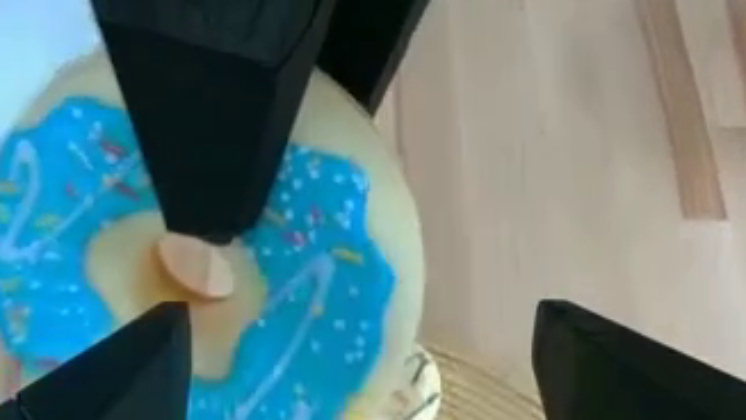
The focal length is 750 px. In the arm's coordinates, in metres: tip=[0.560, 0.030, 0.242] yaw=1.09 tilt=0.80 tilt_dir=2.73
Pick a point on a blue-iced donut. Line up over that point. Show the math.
Blue-iced donut: pixel (336, 256)
Where the gripper would land: (380, 359)
Gap right in the picture ≈ -0.006 m
Gap up in the picture ≈ 0.014 m
Picture right, in the arm's axes = (cos(yaw), sin(yaw)) = (cos(1.09), sin(1.09)) = (0.462, 0.887)
Picture up, in the arm's axes = (-sin(yaw), cos(yaw)) = (-0.887, 0.462)
Move = gap right × picture right + gap up × picture up = -0.006 × (0.462, 0.887) + 0.014 × (-0.887, 0.462) = (-0.015, 0.001) m
Goal = tip + move = (0.560, 0.030) + (-0.015, 0.001) = (0.545, 0.031) m
Distance to move = √((-0.015)² + 0.001²) = 0.015 m
Lined up before moving (within 0.02 m)? 0.015 < 0.02, so yes
